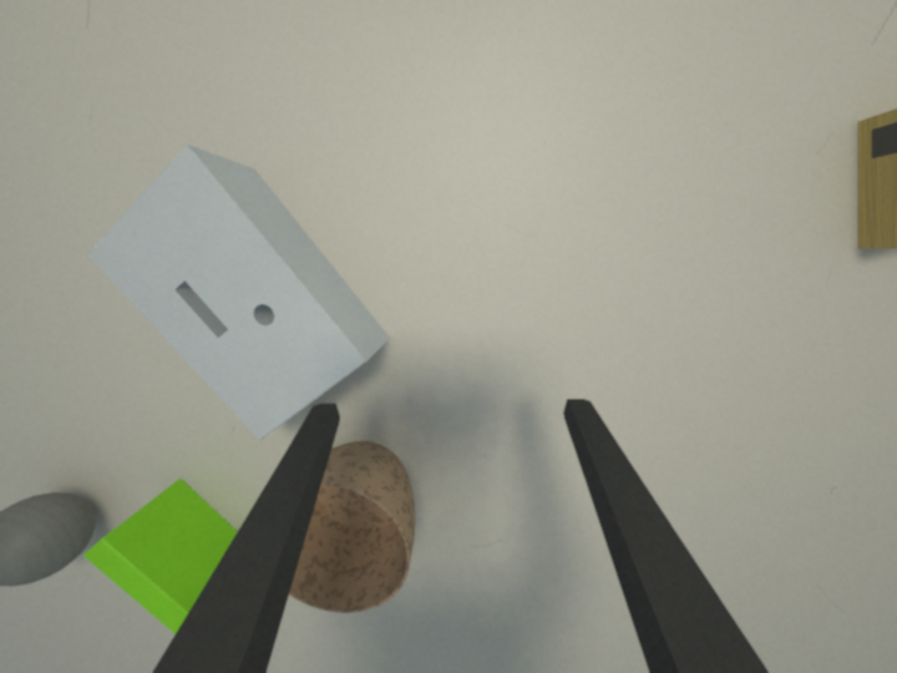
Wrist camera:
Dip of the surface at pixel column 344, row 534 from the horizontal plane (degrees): 71
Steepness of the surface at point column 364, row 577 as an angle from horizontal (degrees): 84
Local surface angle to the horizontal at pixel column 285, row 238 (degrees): 90
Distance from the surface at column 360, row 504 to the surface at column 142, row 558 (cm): 9.8
